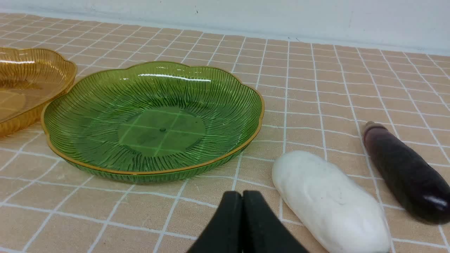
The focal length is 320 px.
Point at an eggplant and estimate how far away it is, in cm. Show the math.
Position in the image: (404, 172)
Edge pixels: (389, 190), (423, 158)
Span in the image = √((423 - 389)² + (190 - 158)²) = 47 px
True span ≈ 4.5 cm
Depth = focal length × true span / span in the image = 320 × 4.5 / 47 = 30.6 cm
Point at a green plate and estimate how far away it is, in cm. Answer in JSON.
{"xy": [225, 157], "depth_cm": 31.6}
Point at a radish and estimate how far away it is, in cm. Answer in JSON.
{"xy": [330, 204], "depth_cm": 25.2}
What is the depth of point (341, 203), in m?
0.252
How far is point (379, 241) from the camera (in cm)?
23.2
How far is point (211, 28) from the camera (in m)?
0.775
